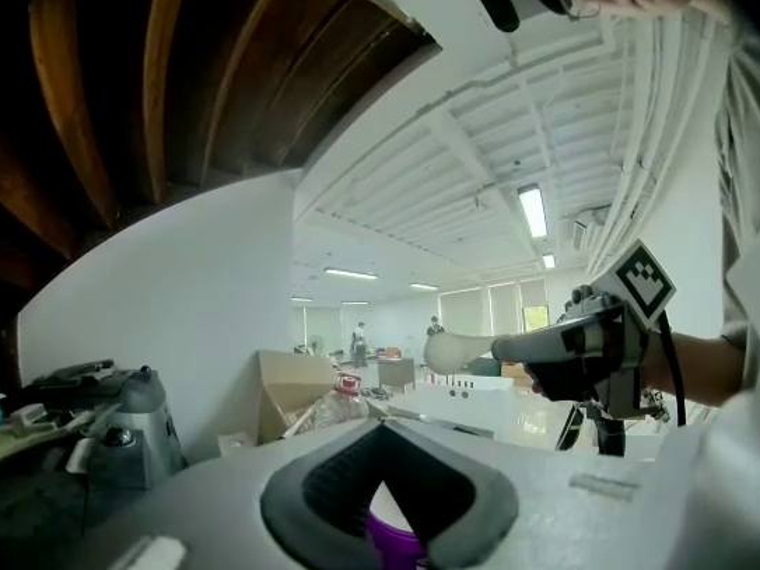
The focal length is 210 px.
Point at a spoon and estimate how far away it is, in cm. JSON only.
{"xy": [452, 352], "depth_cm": 21.6}
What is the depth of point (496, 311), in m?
4.476
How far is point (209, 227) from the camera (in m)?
1.008
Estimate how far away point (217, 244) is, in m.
1.054
